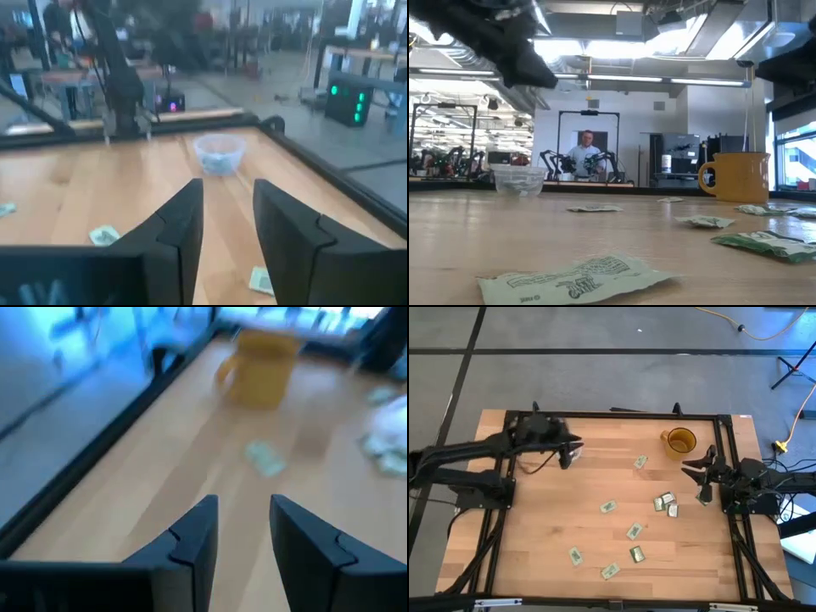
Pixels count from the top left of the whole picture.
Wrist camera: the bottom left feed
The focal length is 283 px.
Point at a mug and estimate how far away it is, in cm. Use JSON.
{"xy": [260, 363], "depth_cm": 42.0}
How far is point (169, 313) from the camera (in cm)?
277.9
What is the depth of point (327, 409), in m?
0.488
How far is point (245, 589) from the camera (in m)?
0.281
